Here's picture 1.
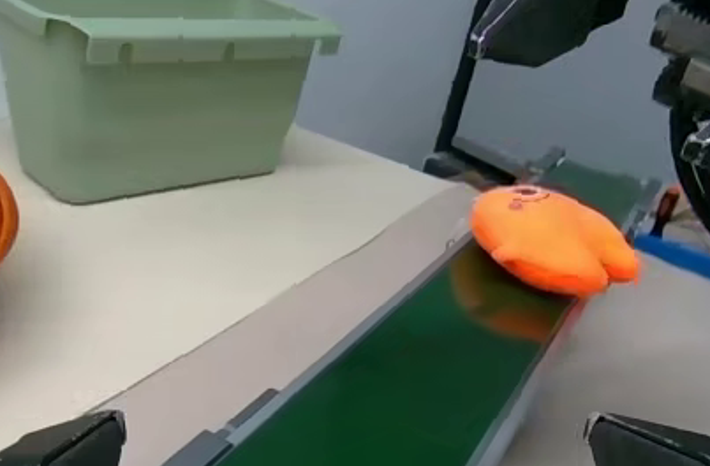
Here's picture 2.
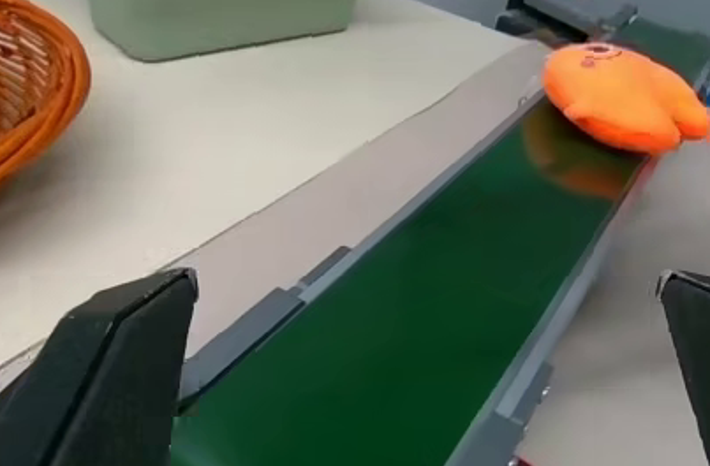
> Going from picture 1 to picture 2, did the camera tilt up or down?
down
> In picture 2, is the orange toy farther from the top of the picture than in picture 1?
no
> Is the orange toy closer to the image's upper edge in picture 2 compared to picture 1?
yes
